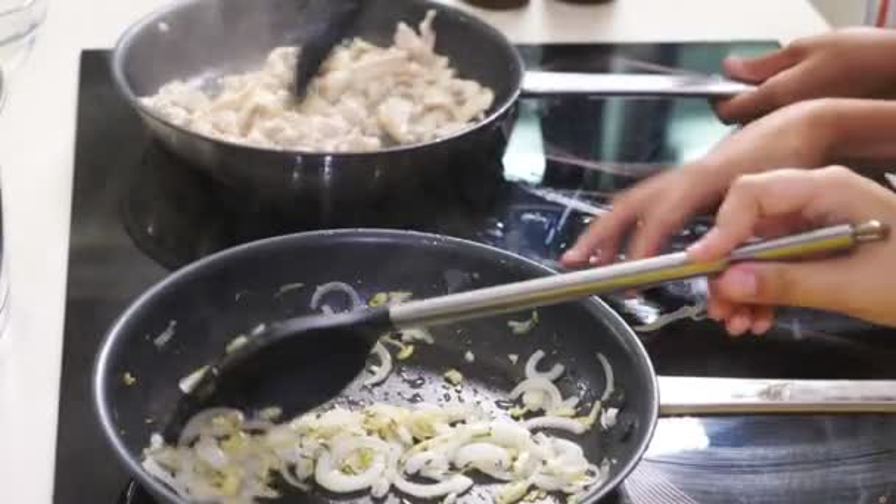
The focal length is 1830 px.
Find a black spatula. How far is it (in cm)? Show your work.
Pixel: (361, 327)
Opposite edges: (184, 398), (886, 227)
Size in pixels = sqrt((886 - 184)^2 + (398 - 227)^2) = 723 px
Real size: about 32.0 cm
Depth = focal length * real size / size in pixels = 1830 * 32.0 / 723 = 81.0 cm
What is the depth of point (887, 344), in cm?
90.9
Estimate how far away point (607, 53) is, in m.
1.18
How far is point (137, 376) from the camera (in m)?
0.81
